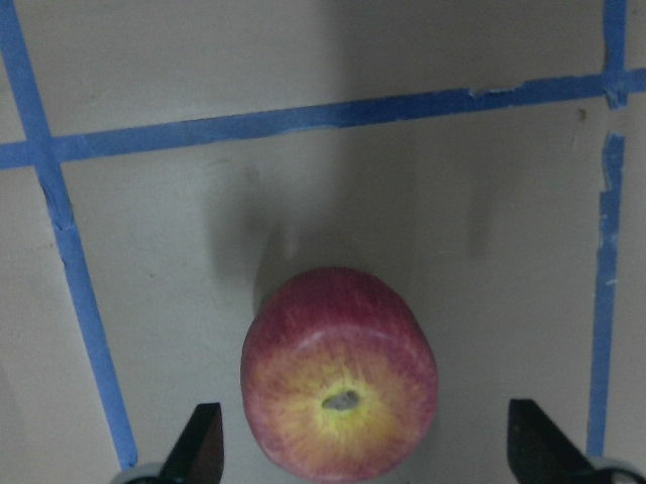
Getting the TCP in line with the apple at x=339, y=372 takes 0.8 centimeters left and 1.5 centimeters up.
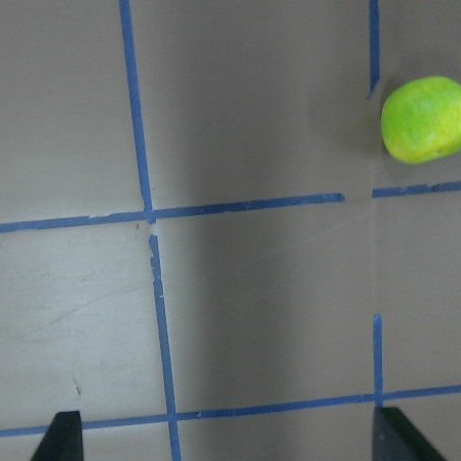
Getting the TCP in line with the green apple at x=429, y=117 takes 20.8 centimeters right and 14.7 centimeters up.
